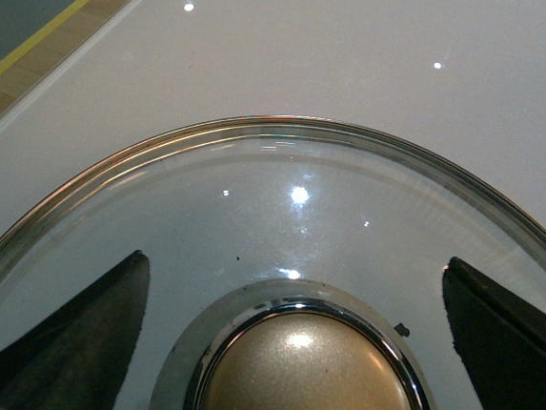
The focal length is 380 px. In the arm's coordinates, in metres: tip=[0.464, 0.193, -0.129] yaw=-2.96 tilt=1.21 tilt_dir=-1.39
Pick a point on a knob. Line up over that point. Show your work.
Knob: pixel (309, 372)
Going straight down, the gripper lands at: (279, 332)
Gap right in the picture ≈ 0.002 m
Gap up in the picture ≈ -0.027 m
Picture right, in the arm's axes = (cos(yaw), sin(yaw)) = (cos(-2.96), sin(-2.96)) = (-0.984, -0.181)
Picture up, in the arm's axes = (-sin(yaw), cos(yaw)) = (0.181, -0.984)
Move = gap right × picture right + gap up × picture up = 0.002 × (-0.984, -0.181) + (-0.027) × (0.181, -0.984) = (-0.007, 0.026) m
Goal = tip + move = (0.464, 0.193) + (-0.007, 0.026) = (0.457, 0.219) m
Distance to move = √((-0.007)² + 0.026²) = 0.027 m
Lined up to begin with (within 0.02 m)? 0.027 ≥ 0.02, so no
